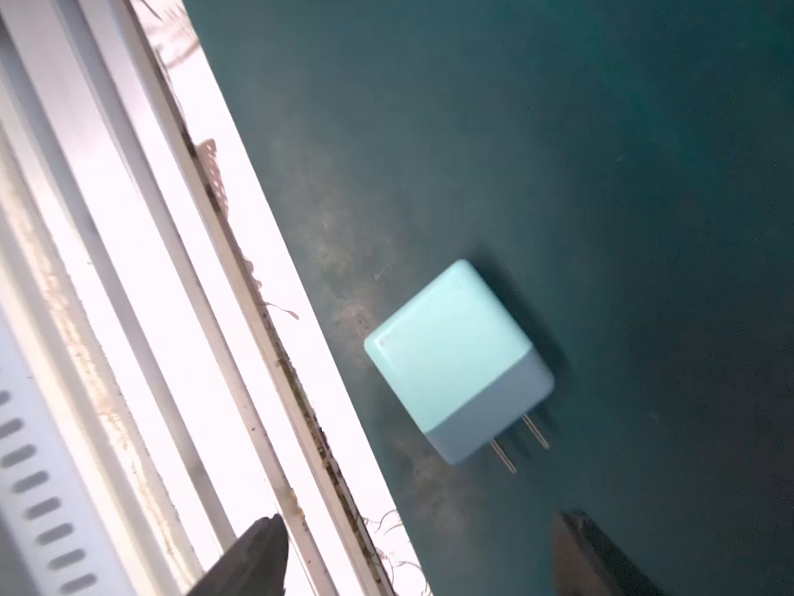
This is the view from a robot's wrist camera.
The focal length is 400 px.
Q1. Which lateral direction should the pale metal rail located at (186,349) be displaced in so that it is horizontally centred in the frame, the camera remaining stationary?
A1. Right

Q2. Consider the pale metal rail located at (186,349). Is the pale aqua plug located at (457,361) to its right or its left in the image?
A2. Right

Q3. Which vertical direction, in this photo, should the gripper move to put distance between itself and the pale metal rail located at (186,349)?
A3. Down

